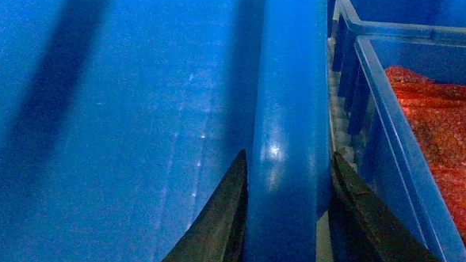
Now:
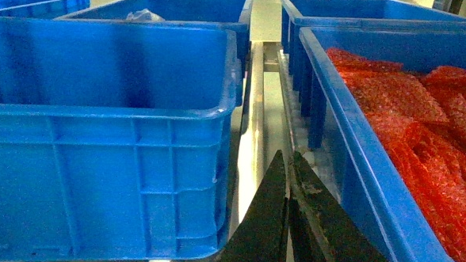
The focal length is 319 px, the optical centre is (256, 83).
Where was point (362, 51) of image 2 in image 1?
[427, 65]
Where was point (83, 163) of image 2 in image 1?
out of view
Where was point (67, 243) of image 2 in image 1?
out of view
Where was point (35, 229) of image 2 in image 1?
out of view
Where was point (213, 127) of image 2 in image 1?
hidden
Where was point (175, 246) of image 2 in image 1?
out of view
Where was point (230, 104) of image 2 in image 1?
hidden
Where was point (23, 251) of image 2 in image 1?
out of view
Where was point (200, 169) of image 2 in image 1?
out of view
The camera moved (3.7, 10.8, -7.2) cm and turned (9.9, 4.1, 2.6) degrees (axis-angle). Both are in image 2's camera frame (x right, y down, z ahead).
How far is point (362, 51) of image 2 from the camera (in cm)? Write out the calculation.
Same point in image 1: (427, 65)
Lens distortion: small
Without the rotation = (427, 65) rotated by (-9.9, -4.1, -2.6) degrees = (399, 113)
Disparity in y = 113 - 51 = 62 px
Pixels from centre = 113 - 83 = 30 px
Depth = (focal length * move down - pixels from centre * move ahead) / disparity = (319 * 10.8 - 30 * (-7.2)) / 62 = (3445.2 - (-216)) / 62 = 3661.2 / 62 = 59.1 cm
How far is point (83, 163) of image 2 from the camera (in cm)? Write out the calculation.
Same point in image 1: out of view, so can't triangulate
Depth by eye ~ 25.9 cm
